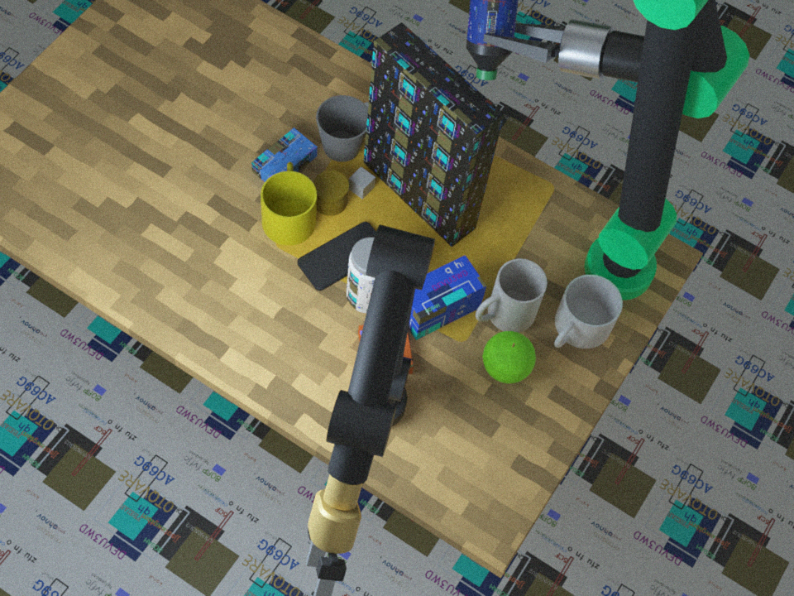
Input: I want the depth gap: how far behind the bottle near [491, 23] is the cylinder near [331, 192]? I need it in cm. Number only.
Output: 28
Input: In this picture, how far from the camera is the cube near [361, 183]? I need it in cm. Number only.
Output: 209
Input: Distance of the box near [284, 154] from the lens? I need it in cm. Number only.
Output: 211
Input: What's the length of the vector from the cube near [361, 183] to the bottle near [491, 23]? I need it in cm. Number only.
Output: 41
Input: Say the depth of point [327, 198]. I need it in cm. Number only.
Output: 205
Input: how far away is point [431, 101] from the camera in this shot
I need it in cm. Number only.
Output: 184
